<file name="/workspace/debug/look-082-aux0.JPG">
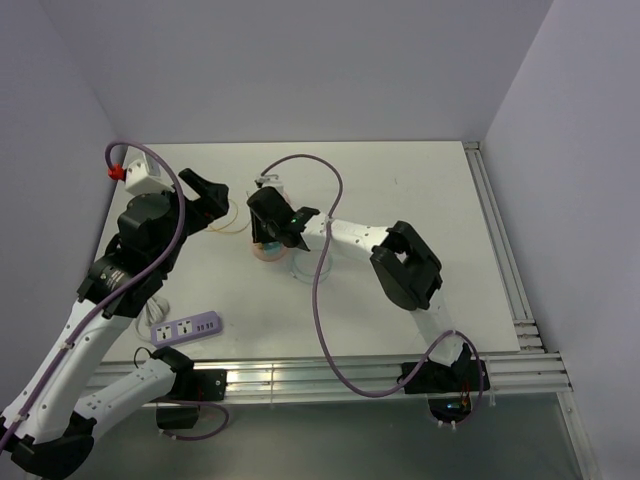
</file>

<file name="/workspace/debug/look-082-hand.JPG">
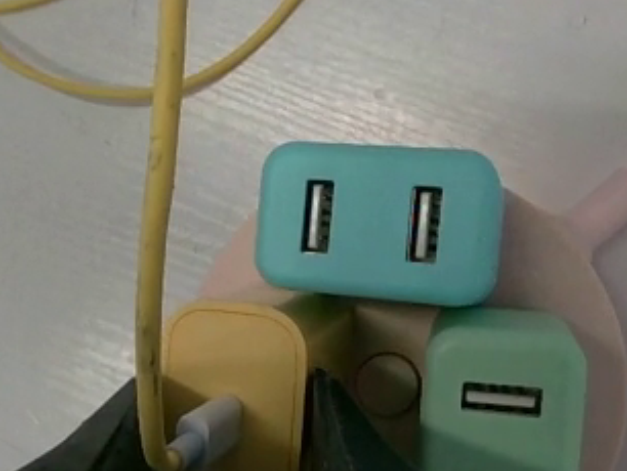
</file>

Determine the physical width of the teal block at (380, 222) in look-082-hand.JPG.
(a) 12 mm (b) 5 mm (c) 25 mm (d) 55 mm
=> c
